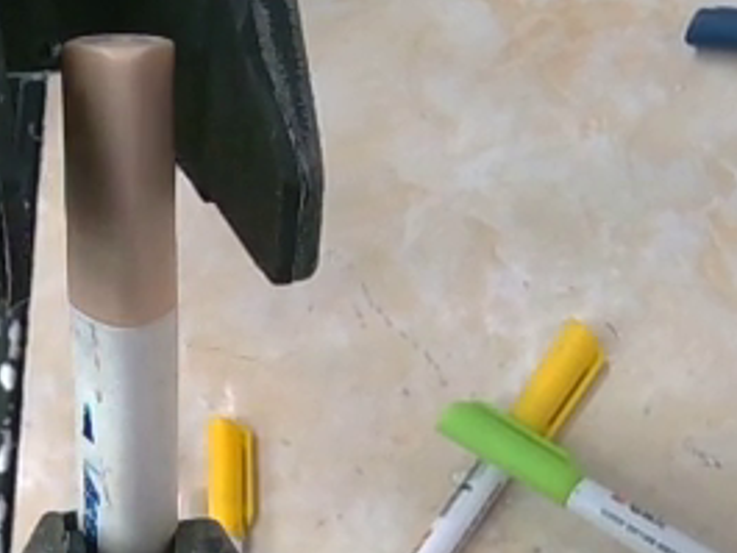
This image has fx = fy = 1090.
The point at (532, 421) vs the point at (240, 337): is the first one farther from the camera? (Y/N)

N

The point at (460, 498) vs the point at (287, 18): is the first one farther from the camera? (Y/N)

Y

i need the depth for the point at (457, 345)

35.0 cm

What's the camera depth reading for the point at (727, 31)?

35.9 cm

Tell me if the point at (593, 218) is nearer to the camera than 19 cm. (Y/N)

N

